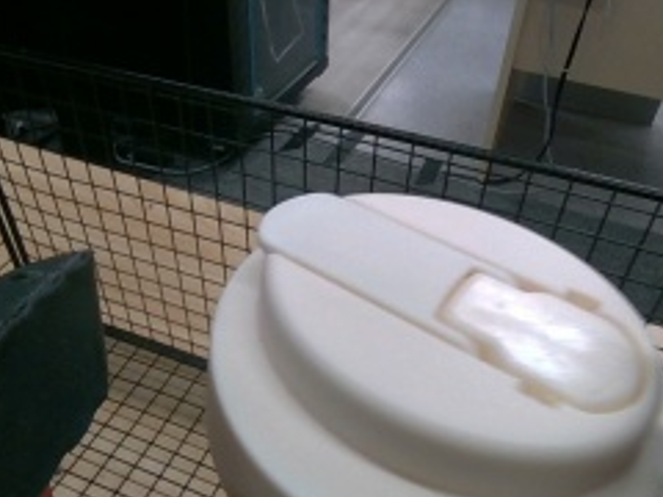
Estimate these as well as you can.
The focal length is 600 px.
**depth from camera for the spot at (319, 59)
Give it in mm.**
approx. 1884 mm

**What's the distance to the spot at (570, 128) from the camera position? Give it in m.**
approx. 1.901 m

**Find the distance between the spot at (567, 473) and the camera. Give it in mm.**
approx. 82 mm

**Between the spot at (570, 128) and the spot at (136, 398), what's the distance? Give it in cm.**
approx. 187.7 cm

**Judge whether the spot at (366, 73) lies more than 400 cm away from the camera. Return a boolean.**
false

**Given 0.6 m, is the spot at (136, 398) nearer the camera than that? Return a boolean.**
true

